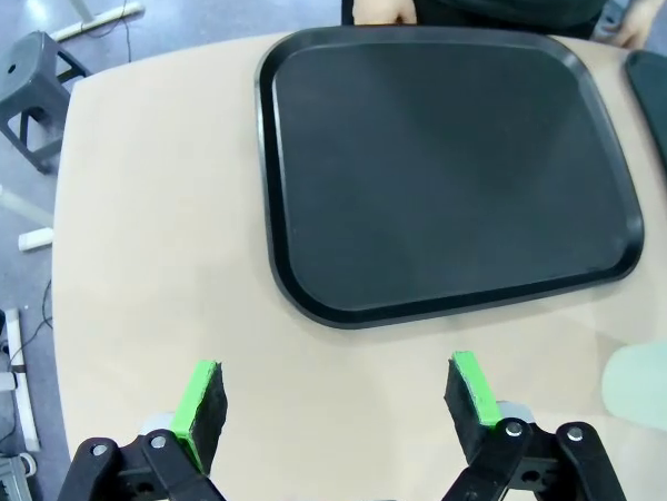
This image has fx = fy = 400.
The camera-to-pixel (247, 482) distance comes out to 26.1 cm.
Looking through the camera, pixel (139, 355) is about 27.8 cm away.
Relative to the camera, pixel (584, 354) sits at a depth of 28.9 cm.
